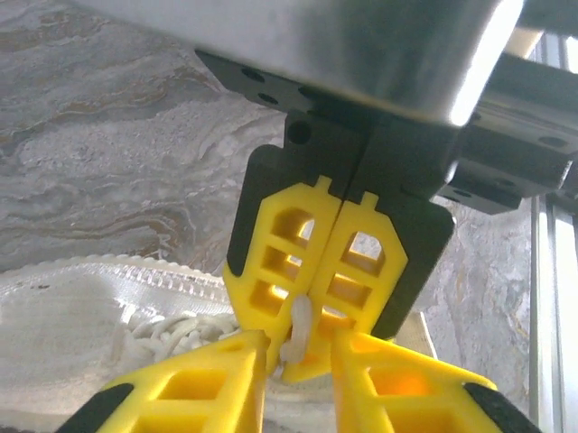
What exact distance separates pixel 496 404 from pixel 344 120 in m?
0.066

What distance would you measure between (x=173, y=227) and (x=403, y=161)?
0.206 m

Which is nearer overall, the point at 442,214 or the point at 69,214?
the point at 442,214

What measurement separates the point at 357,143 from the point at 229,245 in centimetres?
4.5

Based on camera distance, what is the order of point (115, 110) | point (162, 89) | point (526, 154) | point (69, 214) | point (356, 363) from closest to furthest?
point (356, 363) < point (526, 154) < point (69, 214) < point (115, 110) < point (162, 89)

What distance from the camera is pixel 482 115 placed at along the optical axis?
3.47 inches

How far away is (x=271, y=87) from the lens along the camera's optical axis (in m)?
0.089

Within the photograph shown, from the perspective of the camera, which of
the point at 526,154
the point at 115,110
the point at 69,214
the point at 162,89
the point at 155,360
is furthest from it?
the point at 162,89

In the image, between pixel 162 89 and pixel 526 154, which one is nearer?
pixel 526 154

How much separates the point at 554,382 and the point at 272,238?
288mm

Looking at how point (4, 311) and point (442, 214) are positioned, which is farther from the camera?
point (4, 311)

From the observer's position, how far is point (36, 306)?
0.185 meters

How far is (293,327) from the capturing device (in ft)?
0.329

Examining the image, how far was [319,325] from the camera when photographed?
10.1 centimetres

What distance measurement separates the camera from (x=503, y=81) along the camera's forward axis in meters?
0.083

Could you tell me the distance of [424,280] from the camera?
8.6 centimetres

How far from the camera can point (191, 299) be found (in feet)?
0.664

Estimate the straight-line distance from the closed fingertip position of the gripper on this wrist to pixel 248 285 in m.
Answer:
0.023

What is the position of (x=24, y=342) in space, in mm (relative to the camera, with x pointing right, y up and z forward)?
(-136, -64, 178)

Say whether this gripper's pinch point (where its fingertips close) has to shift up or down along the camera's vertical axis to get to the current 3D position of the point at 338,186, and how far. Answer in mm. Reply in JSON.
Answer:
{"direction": "up", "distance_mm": 43}

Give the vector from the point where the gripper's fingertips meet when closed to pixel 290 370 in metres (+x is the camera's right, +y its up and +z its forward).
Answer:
(-0.002, -0.011, 0.013)

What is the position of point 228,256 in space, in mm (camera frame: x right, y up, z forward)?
(-19, -11, 102)

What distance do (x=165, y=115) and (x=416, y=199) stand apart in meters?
0.272

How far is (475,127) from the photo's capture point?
0.328 ft

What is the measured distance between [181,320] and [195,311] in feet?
0.063

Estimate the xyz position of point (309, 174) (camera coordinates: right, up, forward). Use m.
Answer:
(0.004, 0.011, 0.090)

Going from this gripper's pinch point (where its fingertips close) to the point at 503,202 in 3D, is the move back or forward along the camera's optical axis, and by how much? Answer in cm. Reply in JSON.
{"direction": "forward", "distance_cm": 2.3}
